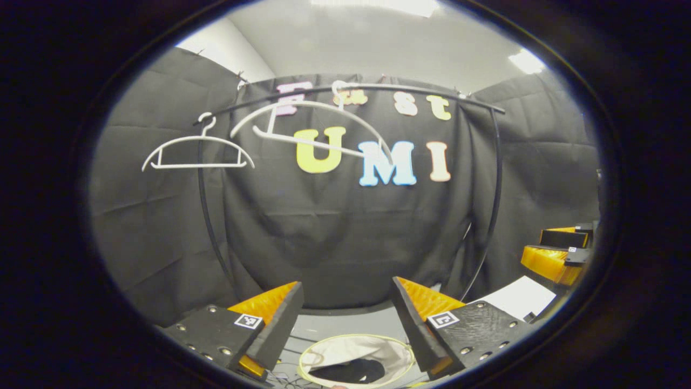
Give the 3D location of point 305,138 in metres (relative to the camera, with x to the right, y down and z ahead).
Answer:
(-0.251, -0.421, 1.016)

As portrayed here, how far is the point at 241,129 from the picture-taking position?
0.968 m

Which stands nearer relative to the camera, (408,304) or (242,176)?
(408,304)

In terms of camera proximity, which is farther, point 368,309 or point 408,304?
point 368,309

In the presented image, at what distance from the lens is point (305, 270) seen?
99.9 cm

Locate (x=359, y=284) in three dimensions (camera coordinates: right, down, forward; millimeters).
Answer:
(93, 681, 1032)

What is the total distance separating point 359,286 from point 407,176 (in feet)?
2.860

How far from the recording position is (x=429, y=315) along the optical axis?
0.266 ft

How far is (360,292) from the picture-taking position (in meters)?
1.045

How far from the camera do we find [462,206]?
0.915 meters

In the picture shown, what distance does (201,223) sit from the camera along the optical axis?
2.542 feet

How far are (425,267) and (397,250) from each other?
317mm

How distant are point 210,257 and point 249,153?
805 millimetres

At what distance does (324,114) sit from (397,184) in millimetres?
702

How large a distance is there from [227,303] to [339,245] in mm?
951

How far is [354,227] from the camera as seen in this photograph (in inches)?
39.10

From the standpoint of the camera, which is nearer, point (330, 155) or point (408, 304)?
point (408, 304)

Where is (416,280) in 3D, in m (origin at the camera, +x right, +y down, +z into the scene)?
(0.530, 0.707, 1.074)

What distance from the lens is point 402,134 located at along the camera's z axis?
0.972 m

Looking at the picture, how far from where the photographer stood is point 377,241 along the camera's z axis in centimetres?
100.0

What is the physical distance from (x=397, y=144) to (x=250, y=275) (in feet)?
4.702
